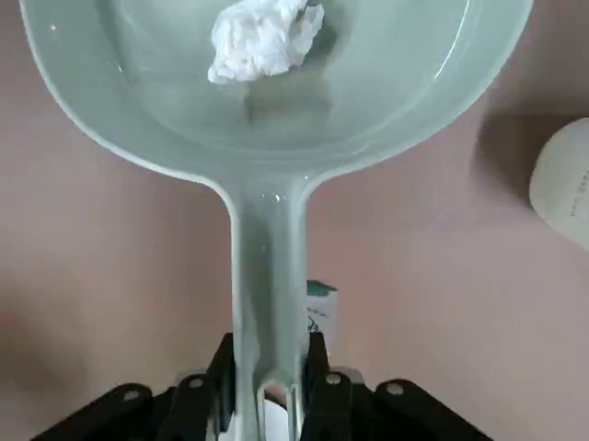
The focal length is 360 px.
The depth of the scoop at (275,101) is 19.8 centimetres.
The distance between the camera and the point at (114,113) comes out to 17.1 centimetres.
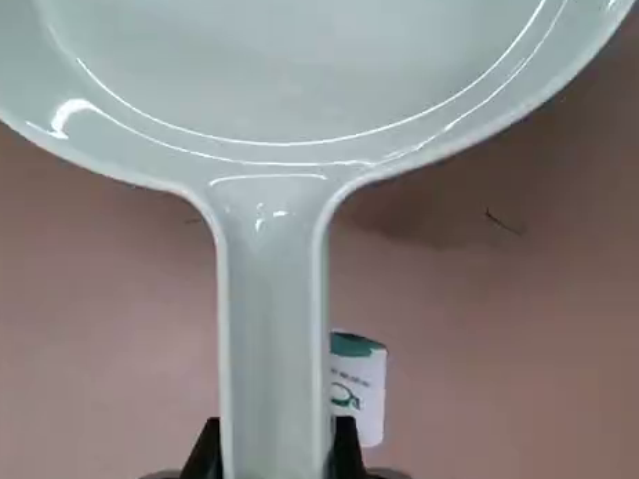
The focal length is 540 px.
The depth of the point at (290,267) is 13.9 centimetres.
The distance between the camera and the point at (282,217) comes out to 14.3 centimetres.
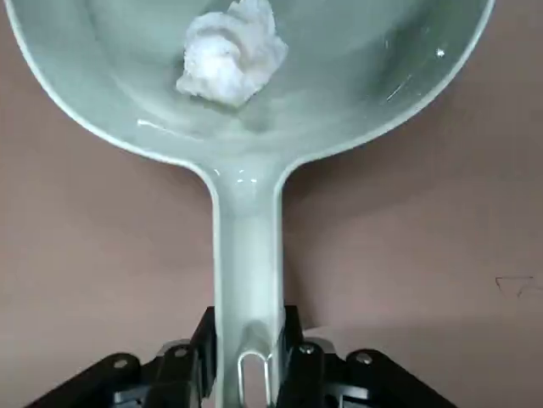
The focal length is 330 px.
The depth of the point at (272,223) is 14.5 centimetres.
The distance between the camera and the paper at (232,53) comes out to 18.8 centimetres.
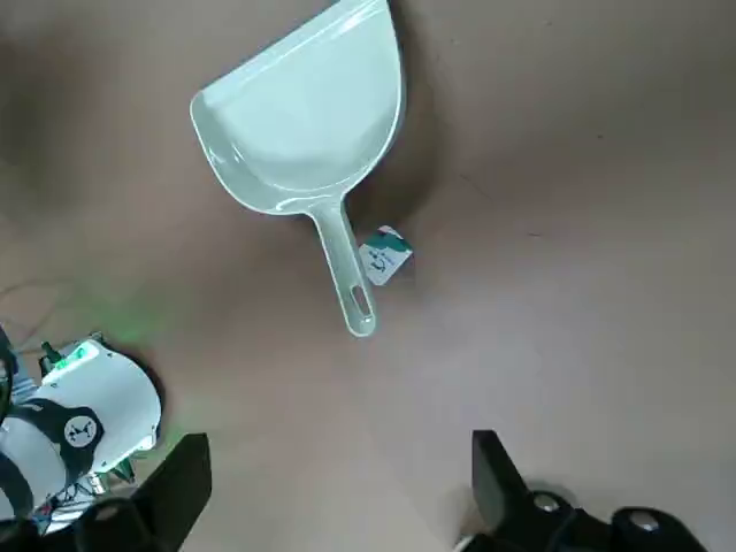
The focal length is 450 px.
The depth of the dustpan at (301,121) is 45.6 centimetres.
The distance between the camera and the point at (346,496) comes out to 59.7 centimetres.
